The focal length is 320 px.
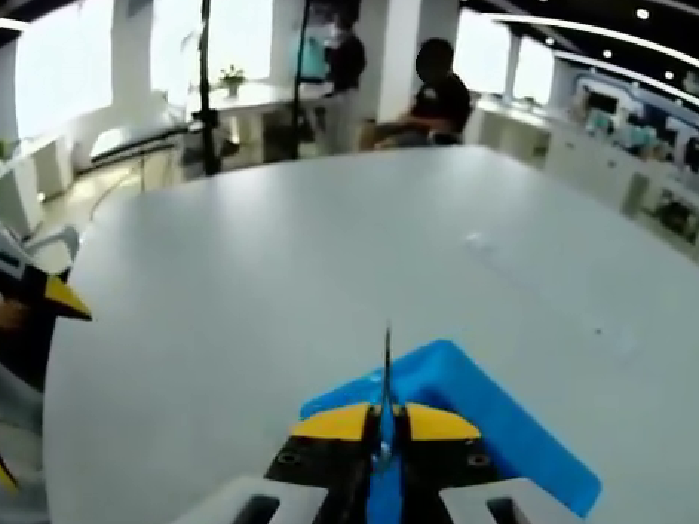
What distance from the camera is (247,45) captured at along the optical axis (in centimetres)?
283.4

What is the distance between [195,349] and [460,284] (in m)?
0.31

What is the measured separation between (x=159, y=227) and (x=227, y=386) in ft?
1.11

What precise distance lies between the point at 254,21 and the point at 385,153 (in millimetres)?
3319

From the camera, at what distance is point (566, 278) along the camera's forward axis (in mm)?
377

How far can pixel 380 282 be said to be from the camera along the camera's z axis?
364mm

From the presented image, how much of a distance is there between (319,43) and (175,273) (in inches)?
63.12

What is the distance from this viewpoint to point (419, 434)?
0.08m

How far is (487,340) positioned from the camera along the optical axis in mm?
290

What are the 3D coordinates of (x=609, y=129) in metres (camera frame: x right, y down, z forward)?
(3.692, -1.904, 3.065)

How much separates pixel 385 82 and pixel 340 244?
11.834 feet

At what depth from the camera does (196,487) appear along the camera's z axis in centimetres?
16.3

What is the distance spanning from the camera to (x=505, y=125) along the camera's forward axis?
2.62m

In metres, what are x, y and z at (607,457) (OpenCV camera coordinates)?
(0.215, 0.177, 0.161)

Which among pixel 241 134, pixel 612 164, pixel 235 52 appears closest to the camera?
pixel 612 164

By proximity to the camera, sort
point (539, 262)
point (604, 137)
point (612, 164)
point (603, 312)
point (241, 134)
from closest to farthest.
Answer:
point (603, 312) < point (539, 262) < point (612, 164) < point (241, 134) < point (604, 137)

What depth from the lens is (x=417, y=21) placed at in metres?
2.63

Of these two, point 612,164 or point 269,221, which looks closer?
point 269,221

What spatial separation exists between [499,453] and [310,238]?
352mm

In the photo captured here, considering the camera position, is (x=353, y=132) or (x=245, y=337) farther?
(x=353, y=132)

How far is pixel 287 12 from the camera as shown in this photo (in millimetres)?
2818

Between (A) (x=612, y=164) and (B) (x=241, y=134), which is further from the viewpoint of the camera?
(B) (x=241, y=134)

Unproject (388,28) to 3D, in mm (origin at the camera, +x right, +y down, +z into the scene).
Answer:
(379, -2776, 2975)
